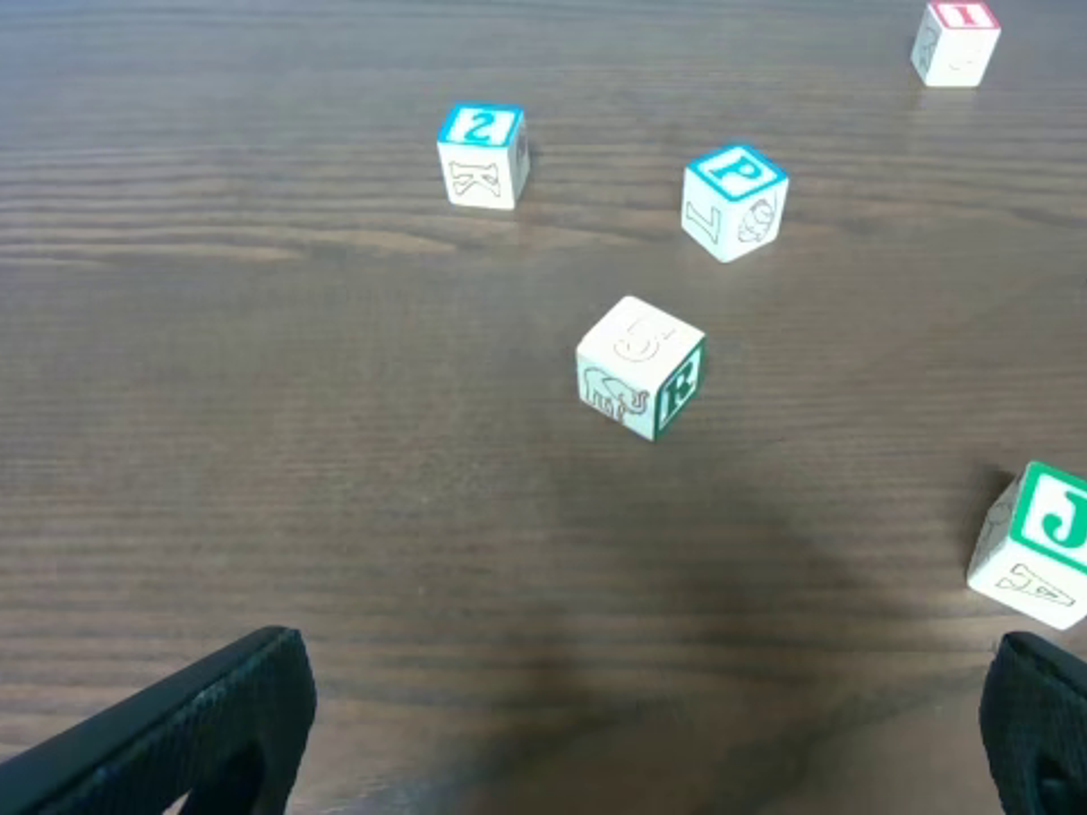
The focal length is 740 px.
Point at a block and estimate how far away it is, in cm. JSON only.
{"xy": [1056, 539], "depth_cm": 19.3}
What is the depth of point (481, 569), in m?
0.216
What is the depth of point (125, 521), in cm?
22.2
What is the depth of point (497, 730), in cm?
19.0
